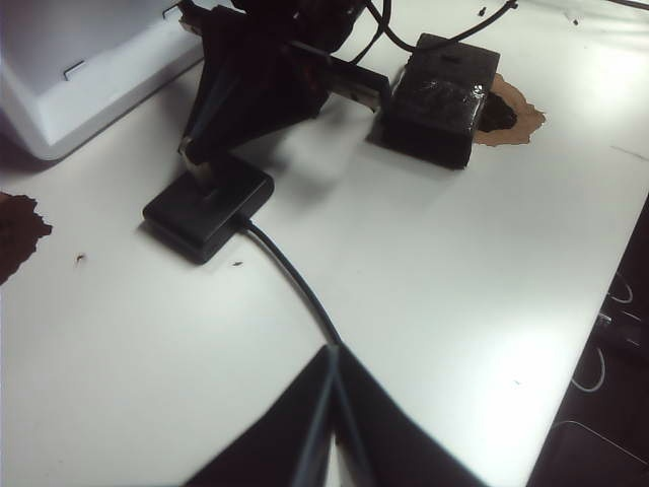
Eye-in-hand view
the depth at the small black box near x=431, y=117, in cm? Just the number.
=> 32.9
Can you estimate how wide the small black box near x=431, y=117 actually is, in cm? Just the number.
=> 6.3
